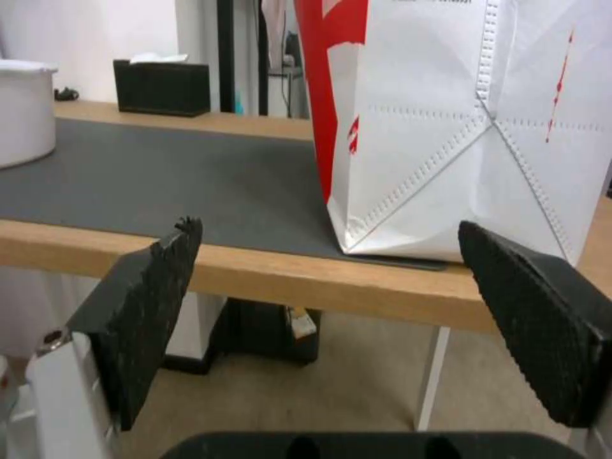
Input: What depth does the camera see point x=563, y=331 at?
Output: approximately 7.7 cm
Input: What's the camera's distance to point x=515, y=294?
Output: approximately 9.5 cm
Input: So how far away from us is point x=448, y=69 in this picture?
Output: approximately 24.4 cm
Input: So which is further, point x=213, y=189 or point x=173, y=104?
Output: point x=173, y=104
